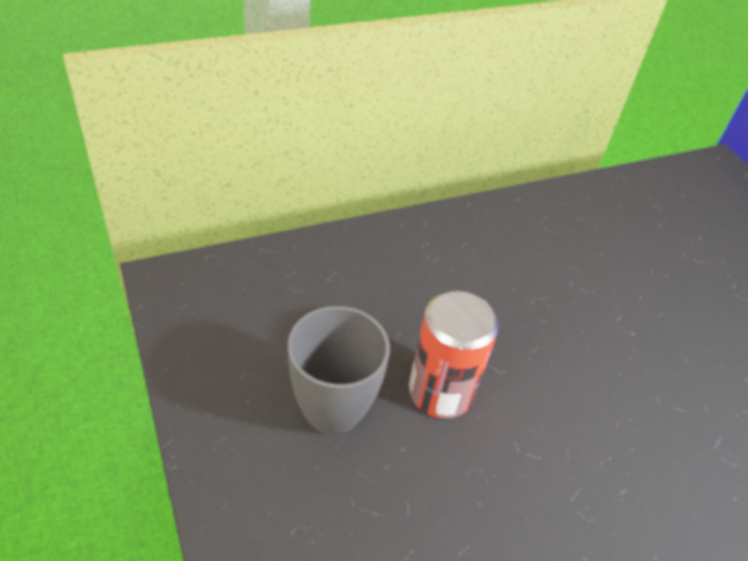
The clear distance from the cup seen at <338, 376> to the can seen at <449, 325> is 3.4 cm.
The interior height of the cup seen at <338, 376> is 10.0 cm.
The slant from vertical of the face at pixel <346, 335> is 5°.
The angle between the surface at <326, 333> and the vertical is 5°.
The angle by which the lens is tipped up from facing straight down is 43°.
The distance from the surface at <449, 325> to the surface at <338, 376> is 14.3 cm.
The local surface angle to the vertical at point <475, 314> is 90°.
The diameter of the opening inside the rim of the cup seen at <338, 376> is 8.3 cm.
